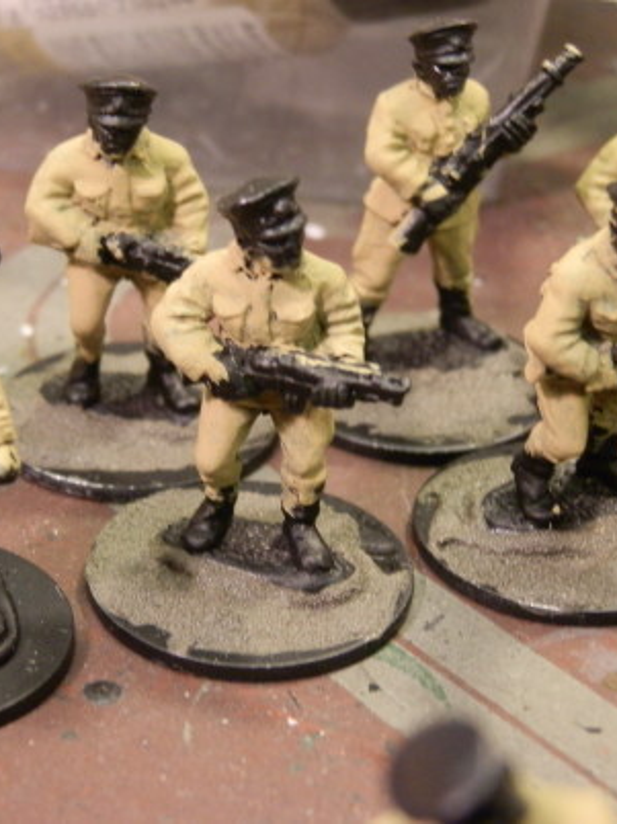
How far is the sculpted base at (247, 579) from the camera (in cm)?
15.1
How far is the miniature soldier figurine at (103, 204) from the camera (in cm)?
16.5
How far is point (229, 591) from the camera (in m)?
0.150
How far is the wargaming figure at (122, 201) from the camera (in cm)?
16.5
